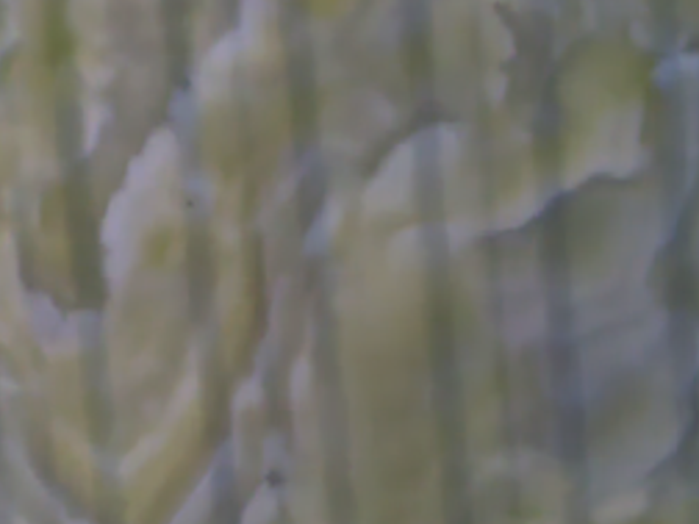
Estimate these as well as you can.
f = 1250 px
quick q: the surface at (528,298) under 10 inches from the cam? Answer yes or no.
No.

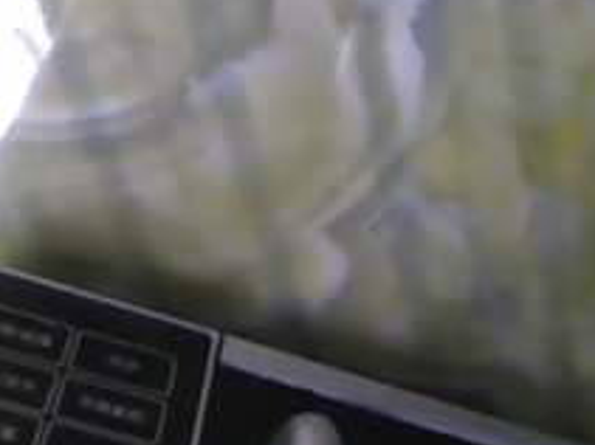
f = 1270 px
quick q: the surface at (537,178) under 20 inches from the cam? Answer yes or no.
Yes.

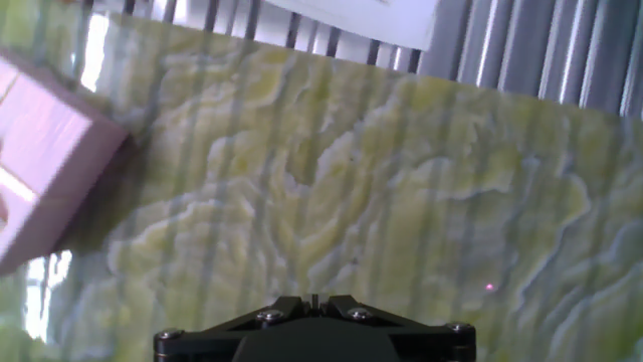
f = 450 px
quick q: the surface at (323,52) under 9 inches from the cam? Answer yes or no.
No.

